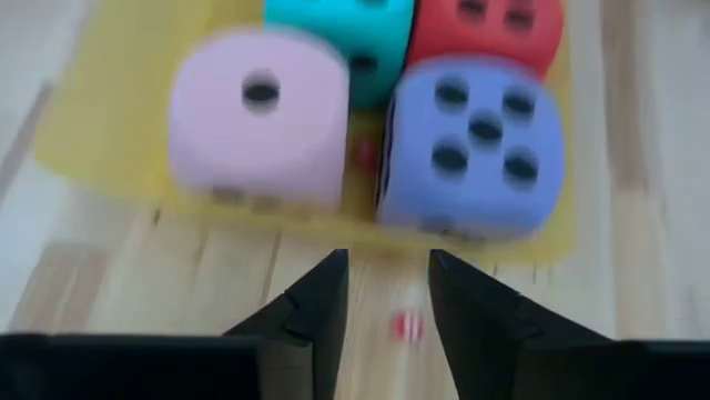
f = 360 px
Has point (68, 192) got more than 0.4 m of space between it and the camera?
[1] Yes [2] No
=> [2]
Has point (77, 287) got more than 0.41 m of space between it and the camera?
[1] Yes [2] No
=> [2]
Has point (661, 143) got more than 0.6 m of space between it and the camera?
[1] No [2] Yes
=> [1]
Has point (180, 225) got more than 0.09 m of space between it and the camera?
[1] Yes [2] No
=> [1]
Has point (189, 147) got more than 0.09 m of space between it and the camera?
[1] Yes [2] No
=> [1]
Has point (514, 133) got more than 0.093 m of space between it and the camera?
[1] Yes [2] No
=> [1]
